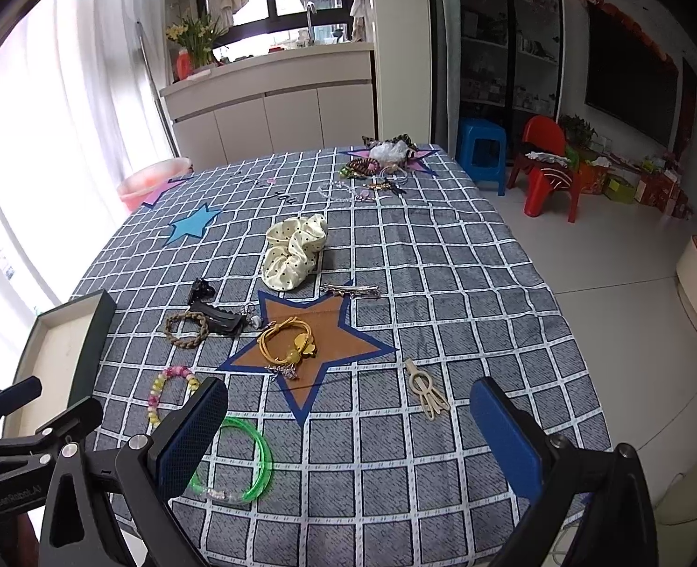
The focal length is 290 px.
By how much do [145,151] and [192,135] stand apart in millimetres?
305

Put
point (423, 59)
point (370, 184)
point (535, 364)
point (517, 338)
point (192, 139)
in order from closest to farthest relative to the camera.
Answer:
point (535, 364) < point (517, 338) < point (370, 184) < point (423, 59) < point (192, 139)

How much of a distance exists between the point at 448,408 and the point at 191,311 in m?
0.29

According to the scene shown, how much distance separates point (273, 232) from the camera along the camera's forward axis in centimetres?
33.5

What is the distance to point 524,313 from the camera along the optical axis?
0.26 m

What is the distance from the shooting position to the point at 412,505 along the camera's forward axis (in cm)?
15.6

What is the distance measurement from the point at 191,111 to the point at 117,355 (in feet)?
5.11

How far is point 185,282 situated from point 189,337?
100 mm

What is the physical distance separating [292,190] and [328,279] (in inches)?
9.81

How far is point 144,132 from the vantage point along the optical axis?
42.53 inches

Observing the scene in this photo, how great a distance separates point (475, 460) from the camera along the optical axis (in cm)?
17.3

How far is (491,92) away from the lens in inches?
56.16

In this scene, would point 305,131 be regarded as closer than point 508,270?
No

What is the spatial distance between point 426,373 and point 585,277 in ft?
4.50

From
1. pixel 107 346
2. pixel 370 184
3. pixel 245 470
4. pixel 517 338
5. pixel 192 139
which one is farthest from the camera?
pixel 192 139

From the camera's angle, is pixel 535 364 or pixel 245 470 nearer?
pixel 245 470

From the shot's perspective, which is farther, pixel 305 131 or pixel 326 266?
pixel 305 131

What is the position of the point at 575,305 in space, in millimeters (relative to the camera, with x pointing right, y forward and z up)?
(980, 952, -82)

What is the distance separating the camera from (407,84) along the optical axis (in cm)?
115.4

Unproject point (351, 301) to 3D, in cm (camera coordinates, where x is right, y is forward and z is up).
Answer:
(0.3, 29.7, -1.8)

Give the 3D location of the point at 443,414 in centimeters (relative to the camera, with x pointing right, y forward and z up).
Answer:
(7.7, 20.4, -10.4)

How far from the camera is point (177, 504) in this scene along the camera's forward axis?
0.15 m

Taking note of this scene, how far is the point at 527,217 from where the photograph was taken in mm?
1400
